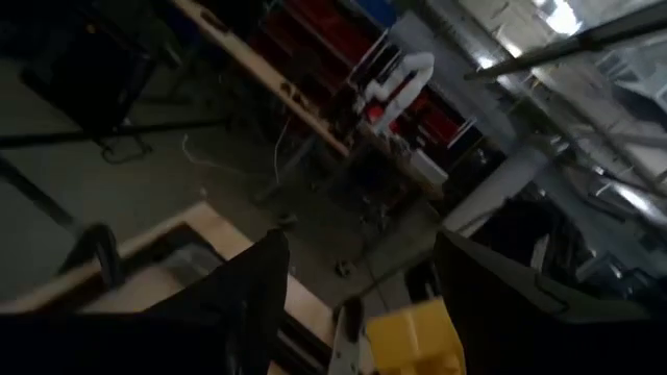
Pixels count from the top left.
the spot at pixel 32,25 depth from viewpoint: 184.6cm
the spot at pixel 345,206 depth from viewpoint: 357.5cm
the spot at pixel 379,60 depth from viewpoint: 352.3cm
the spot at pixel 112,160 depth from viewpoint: 180.6cm
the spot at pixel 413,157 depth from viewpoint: 236.9cm
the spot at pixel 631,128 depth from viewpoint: 325.5cm
